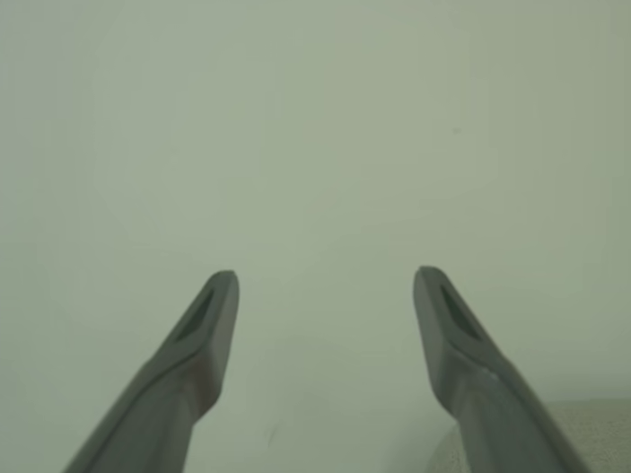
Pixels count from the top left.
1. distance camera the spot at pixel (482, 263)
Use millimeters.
497 mm
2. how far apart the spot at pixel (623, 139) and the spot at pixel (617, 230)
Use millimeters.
91 mm
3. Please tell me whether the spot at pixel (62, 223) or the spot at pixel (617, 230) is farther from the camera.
the spot at pixel (62, 223)
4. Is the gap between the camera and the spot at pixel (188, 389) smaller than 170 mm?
yes
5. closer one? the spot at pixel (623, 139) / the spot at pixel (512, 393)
the spot at pixel (512, 393)
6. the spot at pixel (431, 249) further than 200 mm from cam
yes
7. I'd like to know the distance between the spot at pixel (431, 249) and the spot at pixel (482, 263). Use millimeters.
57 mm
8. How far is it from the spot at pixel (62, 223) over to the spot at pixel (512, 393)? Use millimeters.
601 mm
